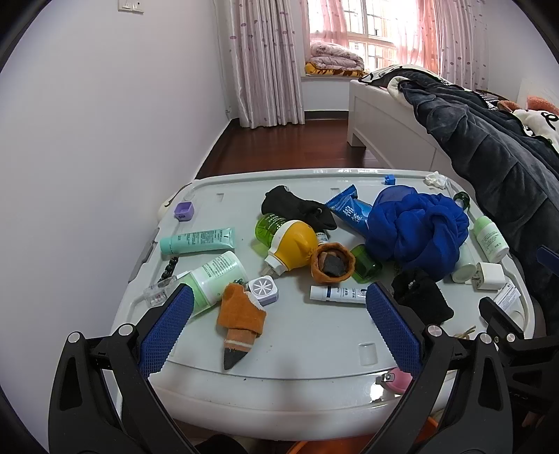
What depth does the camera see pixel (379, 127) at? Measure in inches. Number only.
35.7

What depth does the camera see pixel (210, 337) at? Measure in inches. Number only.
8.5

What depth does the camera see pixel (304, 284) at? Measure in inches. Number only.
10.4

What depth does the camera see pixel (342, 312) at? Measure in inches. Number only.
9.0

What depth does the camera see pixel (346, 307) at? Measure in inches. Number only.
9.2

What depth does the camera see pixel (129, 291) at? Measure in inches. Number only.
10.0

